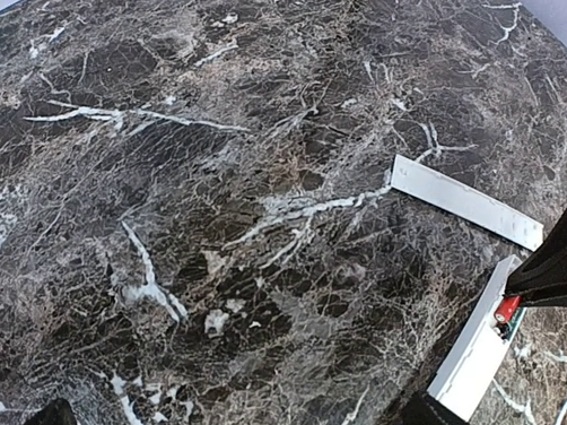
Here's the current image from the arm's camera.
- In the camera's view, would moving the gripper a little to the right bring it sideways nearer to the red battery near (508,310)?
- yes
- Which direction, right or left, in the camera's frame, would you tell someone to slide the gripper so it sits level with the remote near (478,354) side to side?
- right
